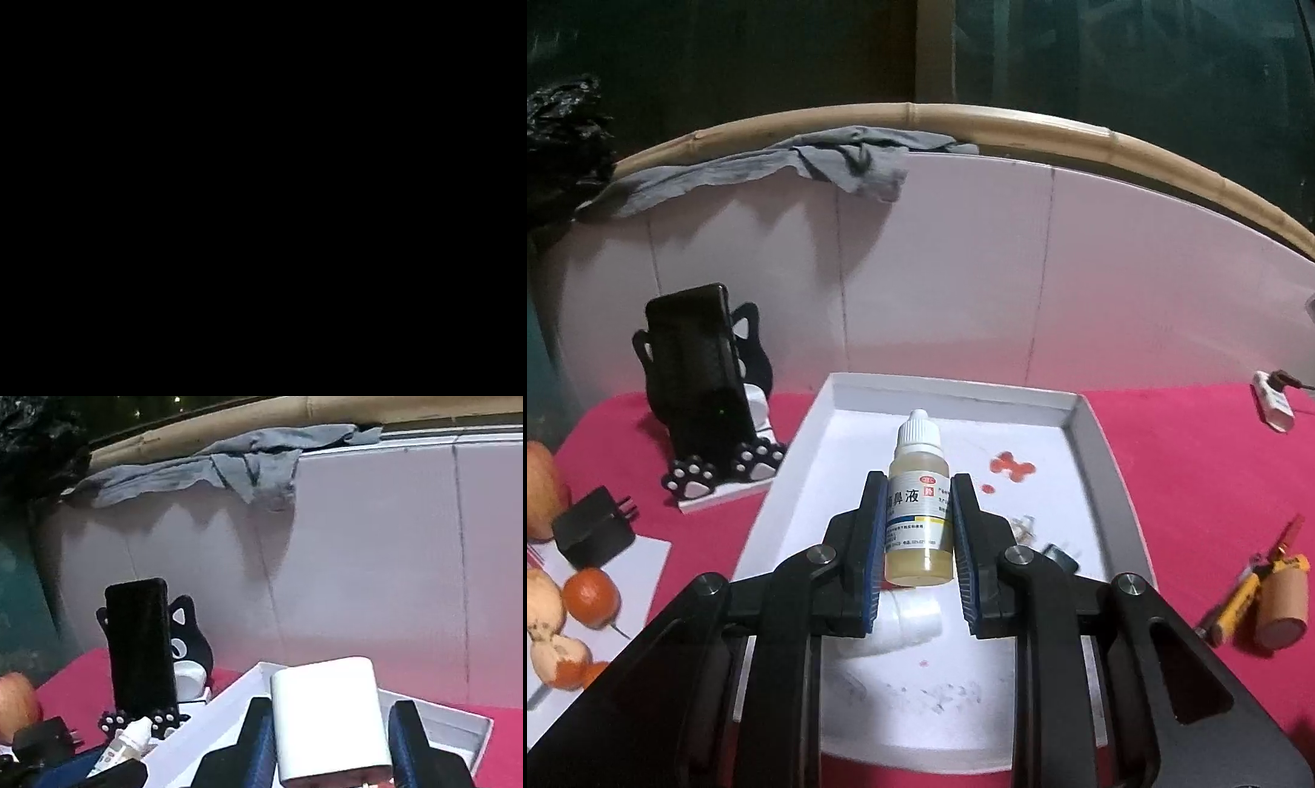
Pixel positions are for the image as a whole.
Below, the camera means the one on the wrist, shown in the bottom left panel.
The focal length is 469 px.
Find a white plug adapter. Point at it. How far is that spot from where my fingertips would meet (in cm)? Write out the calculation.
Where the fingertips would meet: at (336, 718), depth ≈ 12.9 cm
White plug adapter: at (328, 728), depth ≈ 10.5 cm
Forward = object depth - fingertip depth = 10.5 - 12.9 = -2.4 cm
Right of the fingertips ≈ -0.2 cm
Down from the fingertips ≈ -0.4 cm
Straight-line distance = √(forward² + right² + down²) = √((-2.4)² + (-0.2)² + (-0.4)²) = 2.4 cm
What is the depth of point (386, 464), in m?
0.37
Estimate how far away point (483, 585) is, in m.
0.38
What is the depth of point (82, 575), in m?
0.60
